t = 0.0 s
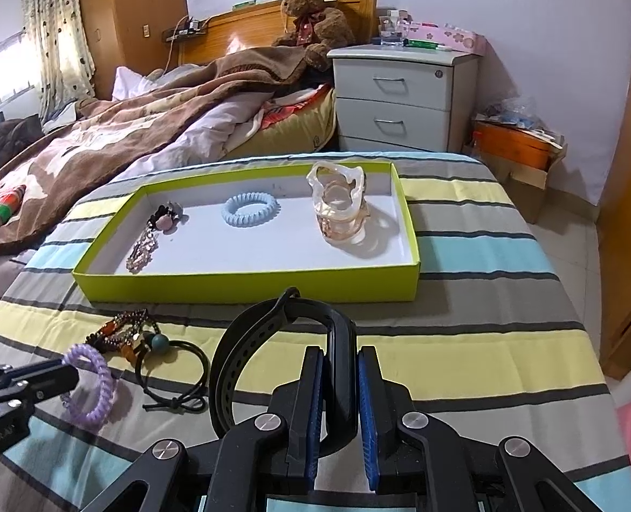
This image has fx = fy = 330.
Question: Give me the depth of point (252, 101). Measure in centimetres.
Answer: The camera is 92.5 cm from point (252, 101).

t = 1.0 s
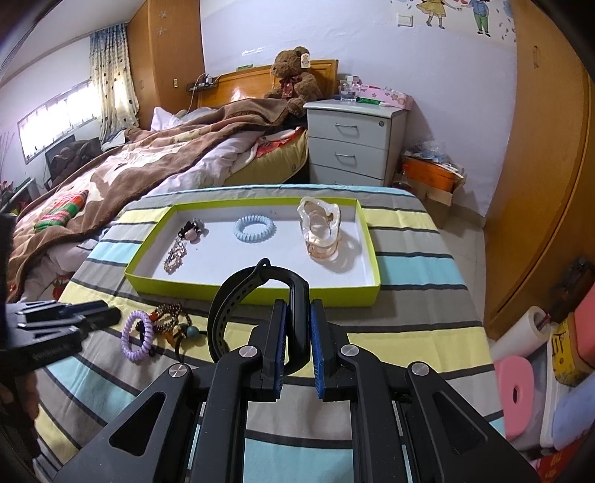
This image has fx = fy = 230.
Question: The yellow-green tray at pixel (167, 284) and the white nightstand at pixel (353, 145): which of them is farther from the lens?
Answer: The white nightstand sits farther back.

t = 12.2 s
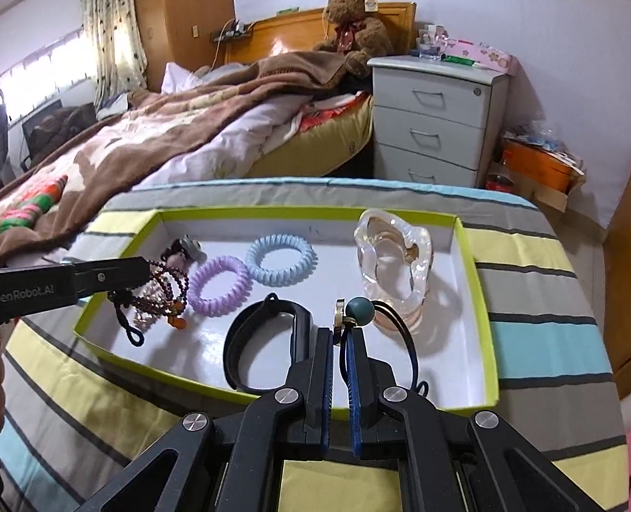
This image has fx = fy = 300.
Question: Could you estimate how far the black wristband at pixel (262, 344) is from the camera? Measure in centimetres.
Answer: Around 18.3 cm.

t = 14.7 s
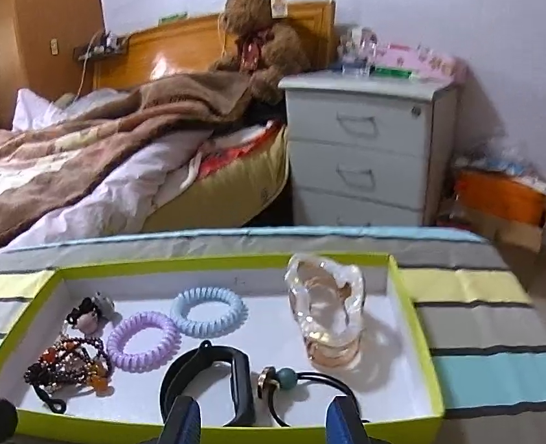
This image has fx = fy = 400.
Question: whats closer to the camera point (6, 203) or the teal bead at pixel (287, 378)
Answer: The closer one is the teal bead at pixel (287, 378).

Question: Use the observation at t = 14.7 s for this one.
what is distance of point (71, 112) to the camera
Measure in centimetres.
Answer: It's 162.6 cm away.

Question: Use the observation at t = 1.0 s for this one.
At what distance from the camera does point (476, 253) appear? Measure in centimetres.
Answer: 93.5 cm.

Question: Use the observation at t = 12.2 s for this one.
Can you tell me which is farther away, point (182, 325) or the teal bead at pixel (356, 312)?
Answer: Point (182, 325), I'd say.

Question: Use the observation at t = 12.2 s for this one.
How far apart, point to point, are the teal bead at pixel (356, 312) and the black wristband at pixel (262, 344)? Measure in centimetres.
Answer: Roughly 8.4 cm in a straight line.

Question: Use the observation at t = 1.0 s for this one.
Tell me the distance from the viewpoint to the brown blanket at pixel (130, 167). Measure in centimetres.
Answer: 74.6 cm from the camera.

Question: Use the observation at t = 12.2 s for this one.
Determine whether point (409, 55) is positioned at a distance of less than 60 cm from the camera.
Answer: No.

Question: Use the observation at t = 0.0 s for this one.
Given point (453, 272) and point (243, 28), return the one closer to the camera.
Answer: Point (453, 272), I think.

